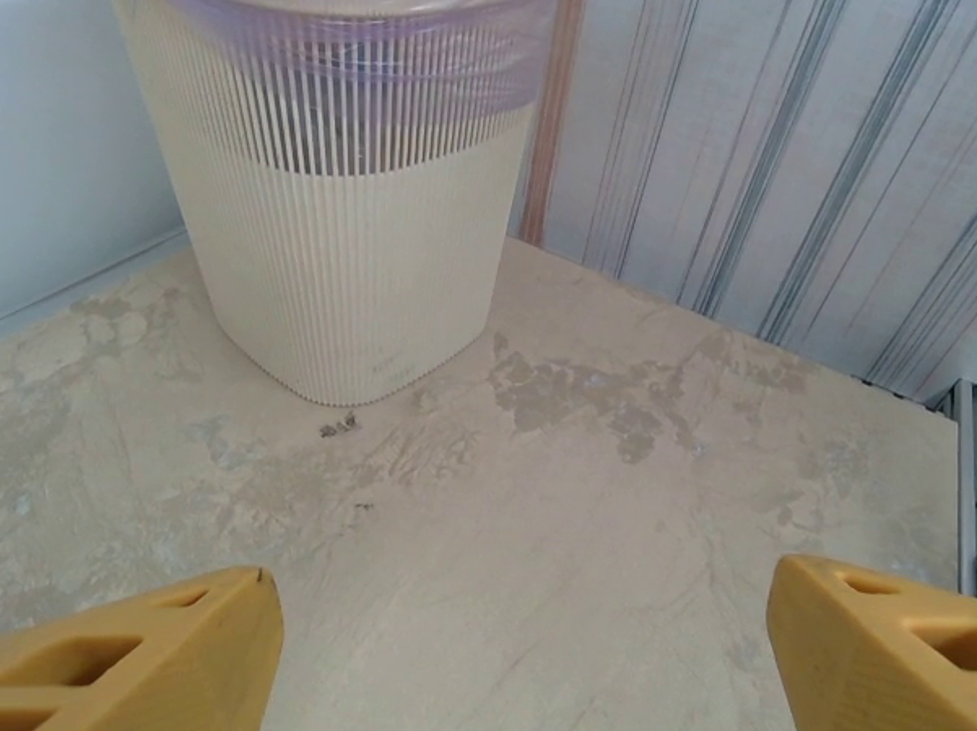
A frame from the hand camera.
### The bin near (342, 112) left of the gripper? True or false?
true

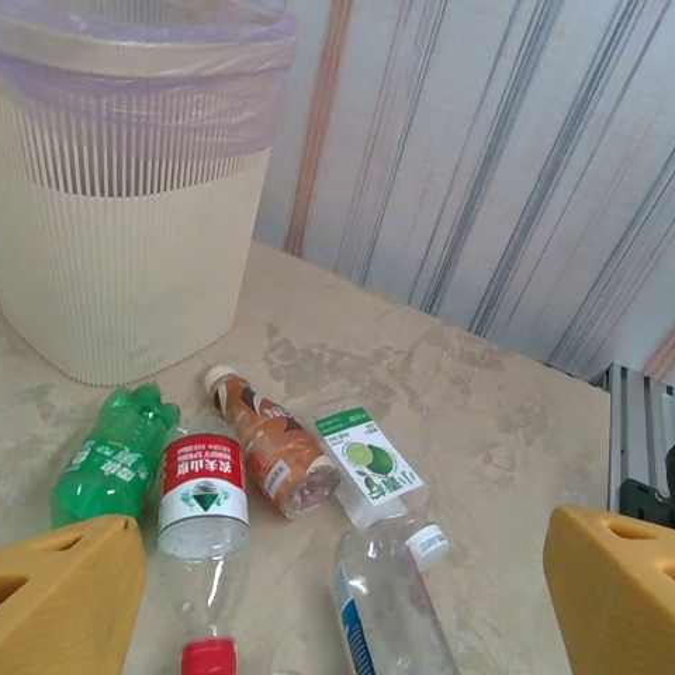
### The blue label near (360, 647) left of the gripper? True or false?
false

